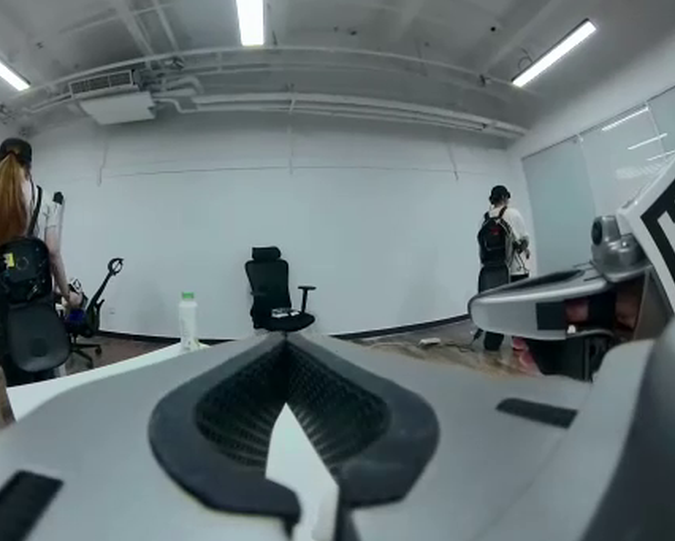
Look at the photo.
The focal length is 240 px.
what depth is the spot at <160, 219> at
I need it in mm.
2286 mm
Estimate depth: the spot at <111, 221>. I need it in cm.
208.0 cm
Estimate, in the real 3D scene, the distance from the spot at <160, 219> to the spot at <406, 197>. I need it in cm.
318.3 cm
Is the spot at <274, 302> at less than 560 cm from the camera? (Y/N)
Y
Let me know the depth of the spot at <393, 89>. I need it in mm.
2822 mm
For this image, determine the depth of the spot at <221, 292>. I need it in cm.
256.7 cm
